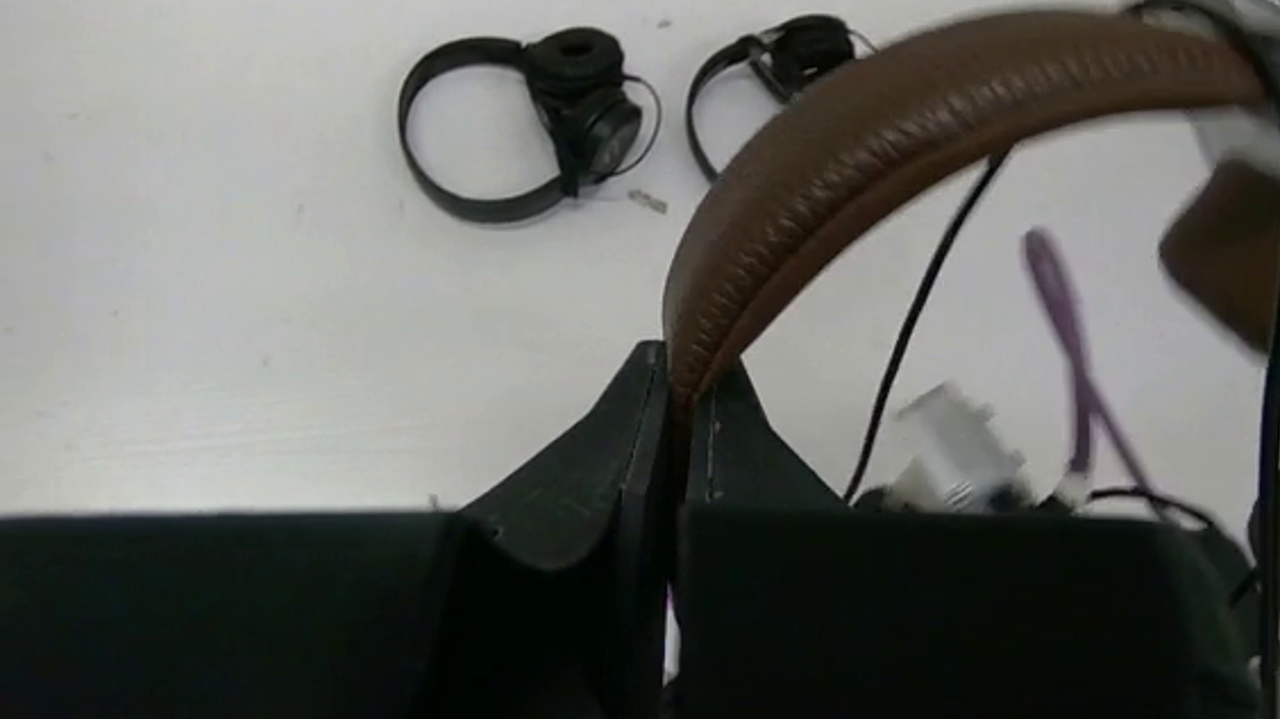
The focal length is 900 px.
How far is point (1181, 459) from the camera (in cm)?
70.5
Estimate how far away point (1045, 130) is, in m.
0.102
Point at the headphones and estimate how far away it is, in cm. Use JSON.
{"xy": [573, 71], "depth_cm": 62.7}
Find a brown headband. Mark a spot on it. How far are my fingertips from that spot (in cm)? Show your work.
Where the fingertips would meet: at (689, 366), depth: about 14.9 cm
Brown headband: at (956, 94), depth: about 10.2 cm
Forward = object depth - fingertip depth = 10.2 - 14.9 = -4.7 cm
Right of the fingertips: about 3.2 cm
Down from the fingertips: about -3.6 cm
Distance = sqrt(forward^2 + right^2 + down^2) = sqrt((-4.7)^2 + 3.2^2 + (-3.6)^2) = 6.7 cm
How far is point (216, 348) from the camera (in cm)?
54.2
